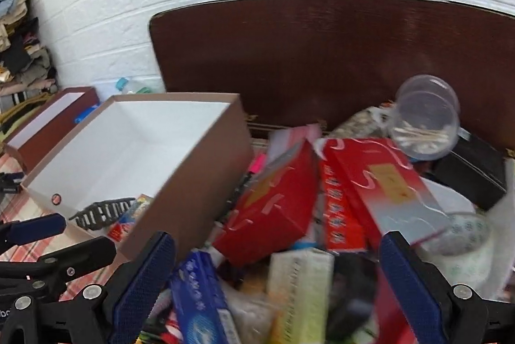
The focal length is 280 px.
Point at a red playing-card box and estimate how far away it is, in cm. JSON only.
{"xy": [273, 214], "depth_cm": 22.8}
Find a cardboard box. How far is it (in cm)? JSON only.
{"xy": [178, 148], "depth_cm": 49.7}
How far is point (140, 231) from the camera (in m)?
0.228
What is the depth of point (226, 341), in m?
0.180
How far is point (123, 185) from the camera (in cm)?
44.1
